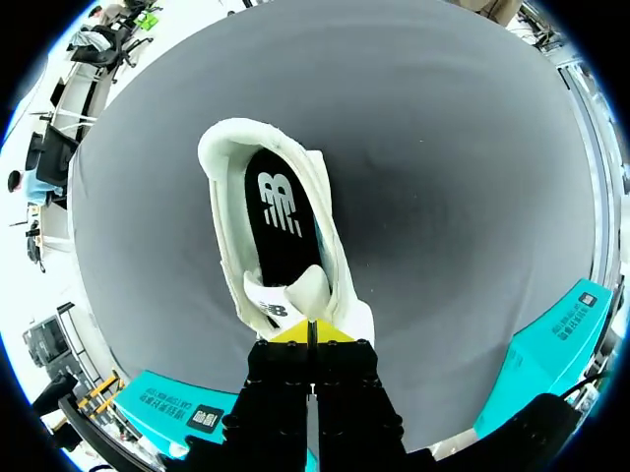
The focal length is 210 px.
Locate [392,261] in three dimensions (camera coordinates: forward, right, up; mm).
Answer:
(206, 83, -21)

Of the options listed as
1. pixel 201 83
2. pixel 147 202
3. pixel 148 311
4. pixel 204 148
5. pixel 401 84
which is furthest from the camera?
pixel 148 311

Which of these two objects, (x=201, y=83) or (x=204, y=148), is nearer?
(x=204, y=148)

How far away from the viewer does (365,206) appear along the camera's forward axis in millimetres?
202

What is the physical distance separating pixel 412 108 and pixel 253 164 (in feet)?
0.608

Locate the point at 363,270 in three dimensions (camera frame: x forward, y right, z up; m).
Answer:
(0.211, 0.053, -0.031)

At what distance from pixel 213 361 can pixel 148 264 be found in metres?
0.182

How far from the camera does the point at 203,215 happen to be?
0.737 feet

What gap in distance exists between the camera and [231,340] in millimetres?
243

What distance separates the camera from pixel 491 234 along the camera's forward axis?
187 mm

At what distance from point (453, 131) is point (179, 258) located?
14.94 inches

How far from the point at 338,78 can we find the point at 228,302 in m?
0.300

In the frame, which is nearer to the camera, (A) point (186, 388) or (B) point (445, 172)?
(B) point (445, 172)

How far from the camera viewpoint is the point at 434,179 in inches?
7.46

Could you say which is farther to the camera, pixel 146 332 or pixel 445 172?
pixel 146 332

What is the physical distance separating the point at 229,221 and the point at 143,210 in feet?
0.735

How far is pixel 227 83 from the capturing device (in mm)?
199

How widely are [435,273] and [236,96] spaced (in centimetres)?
31.8

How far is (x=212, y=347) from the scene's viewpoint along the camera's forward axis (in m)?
0.250

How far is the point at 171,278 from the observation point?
24.3 cm

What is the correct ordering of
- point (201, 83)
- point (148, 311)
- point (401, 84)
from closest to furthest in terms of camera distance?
point (401, 84), point (201, 83), point (148, 311)

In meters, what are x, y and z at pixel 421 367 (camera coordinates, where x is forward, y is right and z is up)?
(0.219, 0.149, -0.173)

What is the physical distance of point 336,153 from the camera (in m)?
0.199
